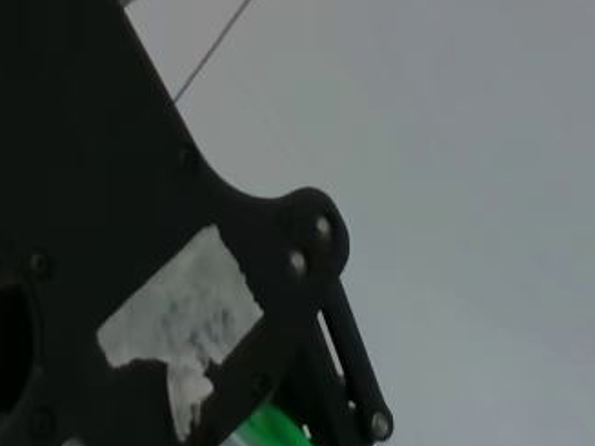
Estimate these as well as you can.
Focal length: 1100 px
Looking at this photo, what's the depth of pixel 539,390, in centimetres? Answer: 48.9cm
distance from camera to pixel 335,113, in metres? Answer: 0.568m
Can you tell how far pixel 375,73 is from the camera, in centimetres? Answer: 55.5cm
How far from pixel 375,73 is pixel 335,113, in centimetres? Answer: 3.0cm
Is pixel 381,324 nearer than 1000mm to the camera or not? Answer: yes
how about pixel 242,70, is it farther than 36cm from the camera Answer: yes
